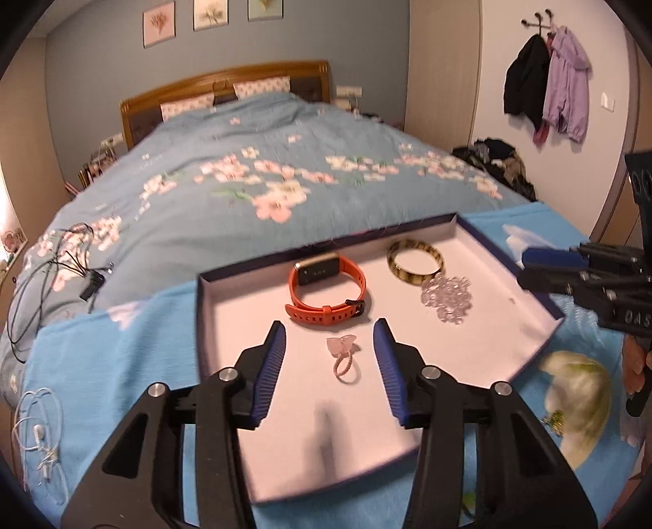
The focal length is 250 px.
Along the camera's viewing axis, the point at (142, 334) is 6.8 inches out.
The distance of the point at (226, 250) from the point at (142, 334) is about 8.6 inches.
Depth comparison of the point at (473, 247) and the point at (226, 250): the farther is the point at (226, 250).
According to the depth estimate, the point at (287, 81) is 61.2 inches from the camera.
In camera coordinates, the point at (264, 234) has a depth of 15.7 inches.
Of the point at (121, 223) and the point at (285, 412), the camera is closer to the point at (285, 412).
